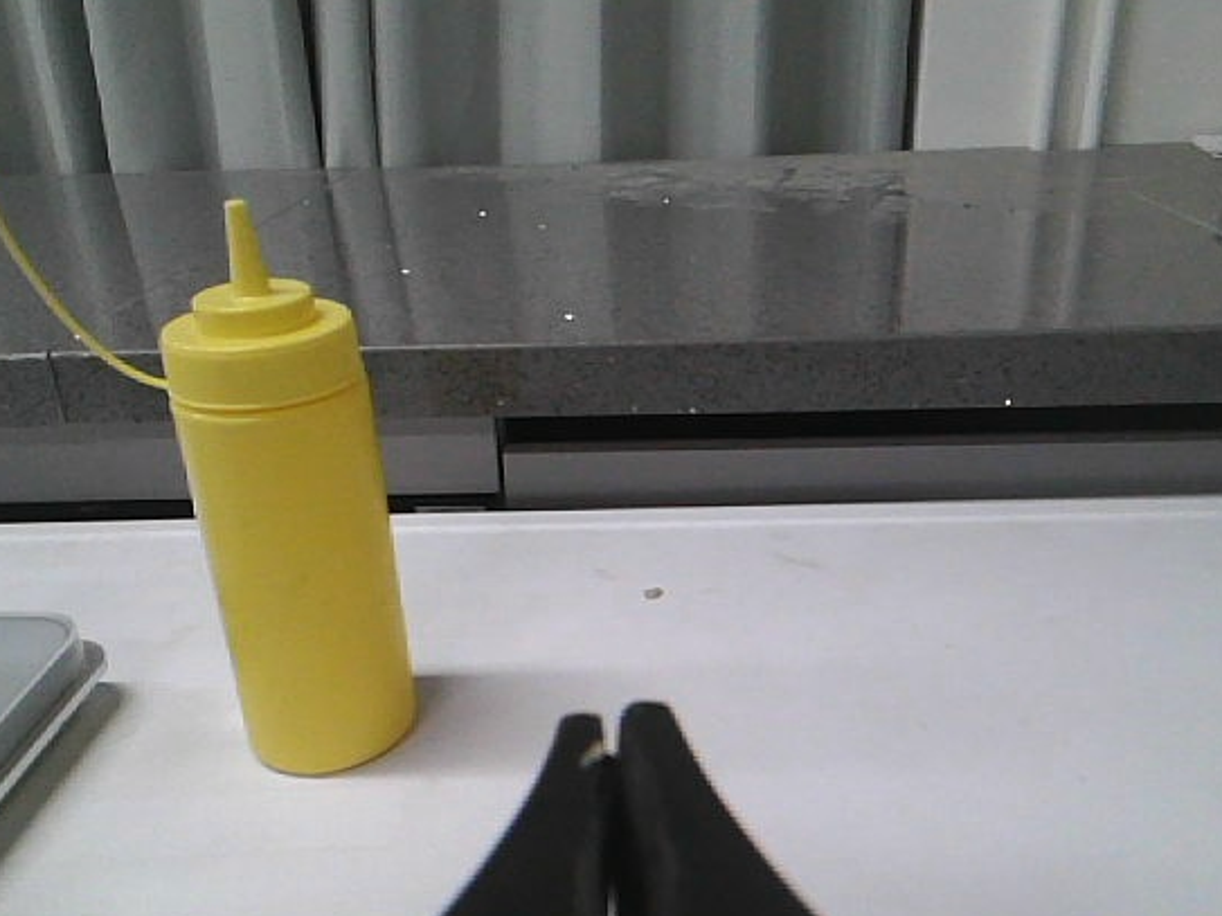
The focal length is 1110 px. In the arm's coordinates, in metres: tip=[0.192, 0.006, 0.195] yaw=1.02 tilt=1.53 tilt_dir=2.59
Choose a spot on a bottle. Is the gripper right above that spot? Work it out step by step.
Bottle: at (268, 390)
Where the gripper would land: below the image
Offset right in the image: about -0.112 m
Offset up in the image: about 0.229 m
Image right, in the arm's axes = (cos(yaw), sin(yaw)) = (cos(1.02), sin(1.02)) = (0.523, 0.852)
Image up, in the arm's axes = (-sin(yaw), cos(yaw)) = (-0.852, 0.523)
Move = offset right * image right + offset up * image up = -0.112 * (0.523, 0.852) + 0.229 * (-0.852, 0.523) = (-0.254, 0.024) m
Target = tip + move = (0.192, 0.006) + (-0.254, 0.024) = (-0.062, 0.030) m
Distance to move = sqrt((-0.254)^2 + 0.024^2) = 0.255 m
Lined up (within 0.02 m)? 0.255 >= 0.02, so no
